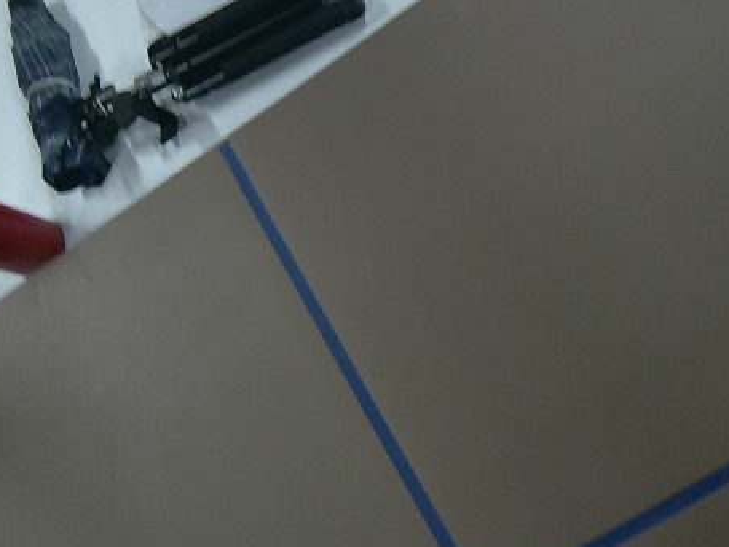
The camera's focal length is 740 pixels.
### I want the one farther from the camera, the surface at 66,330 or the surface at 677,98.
Looks like the surface at 66,330.

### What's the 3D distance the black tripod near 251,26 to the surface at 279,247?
approx 185 millimeters

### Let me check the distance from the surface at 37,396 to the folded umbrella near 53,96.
That's roughly 246 millimeters.

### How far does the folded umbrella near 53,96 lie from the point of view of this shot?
That's 622 millimeters.

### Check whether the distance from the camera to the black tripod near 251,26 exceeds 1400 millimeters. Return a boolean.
False

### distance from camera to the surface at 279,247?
That's 552 millimeters.

